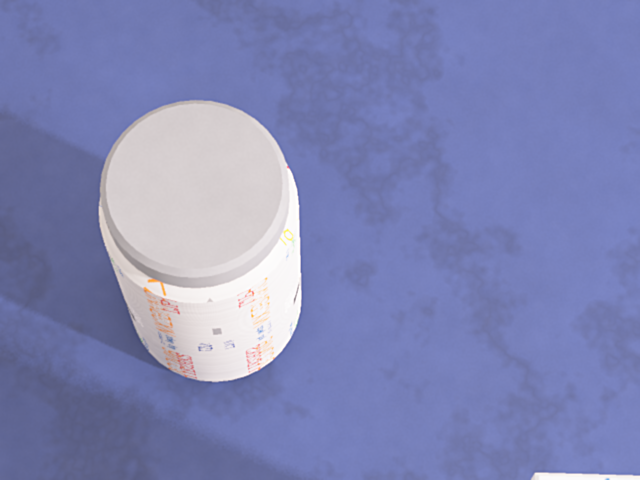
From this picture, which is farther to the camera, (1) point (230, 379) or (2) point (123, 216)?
(1) point (230, 379)

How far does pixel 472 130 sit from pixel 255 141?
0.512 ft

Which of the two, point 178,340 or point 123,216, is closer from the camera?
point 123,216

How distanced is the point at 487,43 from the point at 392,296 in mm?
110

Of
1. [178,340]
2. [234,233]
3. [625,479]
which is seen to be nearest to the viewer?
[625,479]

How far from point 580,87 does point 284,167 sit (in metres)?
0.18

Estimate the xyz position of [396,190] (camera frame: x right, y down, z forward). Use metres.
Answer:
(0.029, -0.019, 0.652)

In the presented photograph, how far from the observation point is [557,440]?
62.1 centimetres

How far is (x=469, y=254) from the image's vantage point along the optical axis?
644 mm

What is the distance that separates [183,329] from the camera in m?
0.56

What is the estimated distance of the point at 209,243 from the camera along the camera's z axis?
51.4 cm

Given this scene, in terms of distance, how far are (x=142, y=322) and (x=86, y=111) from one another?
115 millimetres

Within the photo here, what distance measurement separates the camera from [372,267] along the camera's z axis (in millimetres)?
642

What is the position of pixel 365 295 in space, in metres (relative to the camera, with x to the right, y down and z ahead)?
(0.017, 0.020, 0.638)

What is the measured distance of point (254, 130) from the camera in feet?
1.73

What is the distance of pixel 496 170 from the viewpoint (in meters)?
0.65

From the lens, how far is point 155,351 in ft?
2.00
